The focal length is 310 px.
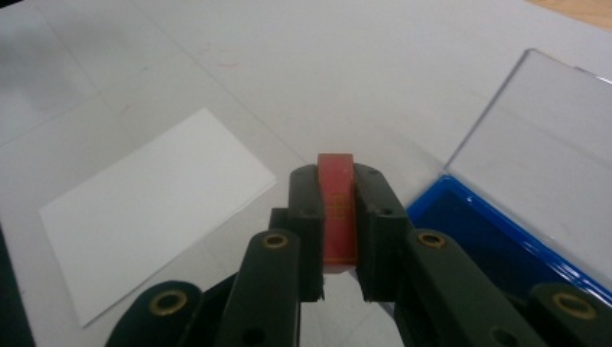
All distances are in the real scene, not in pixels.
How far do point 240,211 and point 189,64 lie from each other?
7.03 inches

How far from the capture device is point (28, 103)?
0.977 feet

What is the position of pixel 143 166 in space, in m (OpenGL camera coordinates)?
(-0.128, 0.005, -0.247)

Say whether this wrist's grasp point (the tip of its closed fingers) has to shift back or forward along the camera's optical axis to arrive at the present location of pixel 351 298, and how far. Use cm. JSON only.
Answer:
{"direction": "forward", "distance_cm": 7.0}

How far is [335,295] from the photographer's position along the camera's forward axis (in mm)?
184

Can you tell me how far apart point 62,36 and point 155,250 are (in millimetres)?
307

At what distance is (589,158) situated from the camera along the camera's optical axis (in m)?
0.219

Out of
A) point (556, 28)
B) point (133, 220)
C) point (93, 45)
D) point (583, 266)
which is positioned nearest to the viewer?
point (583, 266)

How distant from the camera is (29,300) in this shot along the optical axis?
19.7cm

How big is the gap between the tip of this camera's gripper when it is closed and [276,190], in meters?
0.118

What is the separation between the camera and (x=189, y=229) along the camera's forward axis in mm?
215

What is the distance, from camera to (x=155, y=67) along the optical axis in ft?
1.029

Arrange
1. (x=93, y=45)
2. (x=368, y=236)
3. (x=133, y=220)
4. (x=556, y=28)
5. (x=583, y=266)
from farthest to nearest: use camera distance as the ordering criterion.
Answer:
(x=93, y=45) > (x=556, y=28) > (x=133, y=220) > (x=583, y=266) > (x=368, y=236)

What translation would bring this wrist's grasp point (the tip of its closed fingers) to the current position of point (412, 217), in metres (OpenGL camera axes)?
(0.056, -0.020, -0.077)

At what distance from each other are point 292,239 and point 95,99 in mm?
308

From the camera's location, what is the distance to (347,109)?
10.36 inches

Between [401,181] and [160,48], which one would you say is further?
[160,48]

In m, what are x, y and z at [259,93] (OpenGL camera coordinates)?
(-0.041, 0.071, -0.281)

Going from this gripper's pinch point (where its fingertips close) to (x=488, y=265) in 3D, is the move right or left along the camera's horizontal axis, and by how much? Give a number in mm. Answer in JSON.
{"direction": "right", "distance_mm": 93}

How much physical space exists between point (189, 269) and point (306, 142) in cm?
12.3

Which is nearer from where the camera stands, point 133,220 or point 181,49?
point 133,220

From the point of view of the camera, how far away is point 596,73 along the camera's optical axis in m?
0.267

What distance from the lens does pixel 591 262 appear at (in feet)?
0.600

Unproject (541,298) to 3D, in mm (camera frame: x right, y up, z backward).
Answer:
(43, -23, -56)

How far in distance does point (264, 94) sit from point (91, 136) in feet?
0.505

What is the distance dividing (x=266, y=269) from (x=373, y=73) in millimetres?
258

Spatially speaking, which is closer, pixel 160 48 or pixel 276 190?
pixel 276 190
